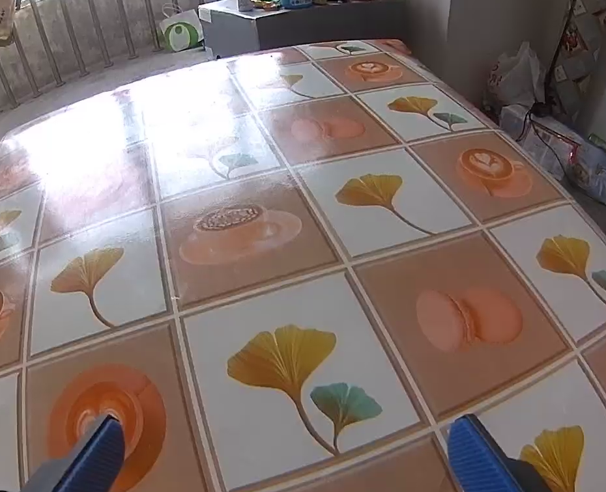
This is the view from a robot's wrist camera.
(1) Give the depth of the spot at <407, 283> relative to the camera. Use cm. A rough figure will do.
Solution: 21 cm.
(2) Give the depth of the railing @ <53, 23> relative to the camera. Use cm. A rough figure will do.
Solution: 160 cm.
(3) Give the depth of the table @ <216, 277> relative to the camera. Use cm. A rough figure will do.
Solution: 22 cm.
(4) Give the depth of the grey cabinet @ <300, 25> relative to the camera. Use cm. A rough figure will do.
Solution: 97 cm.
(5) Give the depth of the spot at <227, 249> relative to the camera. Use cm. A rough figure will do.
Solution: 23 cm.
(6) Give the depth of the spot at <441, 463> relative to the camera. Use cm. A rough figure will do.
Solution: 14 cm.
